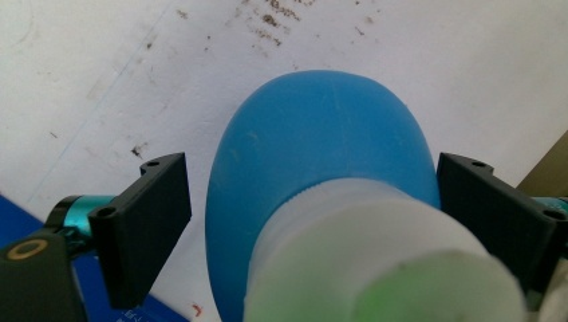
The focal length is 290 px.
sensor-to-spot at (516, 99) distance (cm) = 22.7
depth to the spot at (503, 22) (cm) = 21.7
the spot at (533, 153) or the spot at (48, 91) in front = spot at (48, 91)
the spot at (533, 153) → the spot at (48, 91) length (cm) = 37.3
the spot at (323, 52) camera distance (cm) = 21.1
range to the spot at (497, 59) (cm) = 22.1
